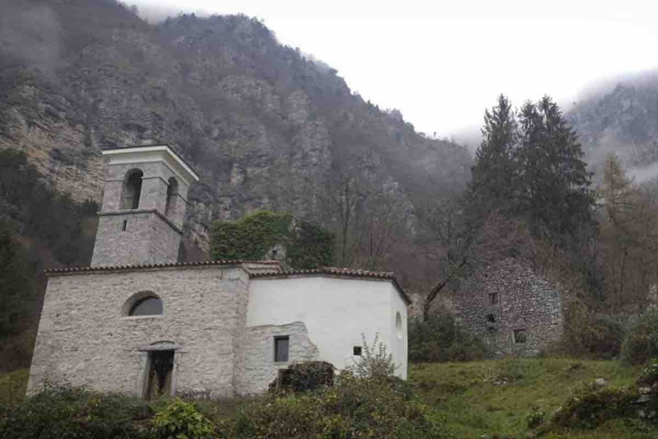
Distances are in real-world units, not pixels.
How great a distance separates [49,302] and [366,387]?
1177cm

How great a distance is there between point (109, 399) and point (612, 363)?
15175mm

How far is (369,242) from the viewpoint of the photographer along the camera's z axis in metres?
38.9

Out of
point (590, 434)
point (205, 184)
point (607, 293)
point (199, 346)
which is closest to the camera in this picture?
point (590, 434)

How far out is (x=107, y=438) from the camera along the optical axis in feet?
44.5

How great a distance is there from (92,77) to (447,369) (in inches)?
2604

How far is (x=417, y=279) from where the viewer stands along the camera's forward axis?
120ft

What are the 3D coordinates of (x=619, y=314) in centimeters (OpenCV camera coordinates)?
(1232, 401, 2786)

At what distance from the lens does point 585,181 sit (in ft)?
119

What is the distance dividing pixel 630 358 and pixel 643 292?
1148 cm

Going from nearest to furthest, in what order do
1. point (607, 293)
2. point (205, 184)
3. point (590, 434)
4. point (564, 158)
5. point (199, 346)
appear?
point (590, 434) → point (199, 346) → point (607, 293) → point (564, 158) → point (205, 184)

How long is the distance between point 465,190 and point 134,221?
2123 cm

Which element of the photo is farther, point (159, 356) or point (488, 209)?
point (488, 209)

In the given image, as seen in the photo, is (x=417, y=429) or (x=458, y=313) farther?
(x=458, y=313)

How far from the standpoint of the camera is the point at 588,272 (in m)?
31.4

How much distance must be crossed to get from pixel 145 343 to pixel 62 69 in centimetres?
6515

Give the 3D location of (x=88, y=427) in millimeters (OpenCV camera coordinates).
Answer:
(-4968, 4288, 13594)

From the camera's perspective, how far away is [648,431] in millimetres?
12891

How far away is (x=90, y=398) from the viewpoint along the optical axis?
14648 mm

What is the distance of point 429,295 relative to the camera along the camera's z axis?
103 ft

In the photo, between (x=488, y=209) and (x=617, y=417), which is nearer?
(x=617, y=417)

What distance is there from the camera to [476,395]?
20.3m

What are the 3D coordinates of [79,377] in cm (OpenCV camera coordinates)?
(-780, 493, 2058)
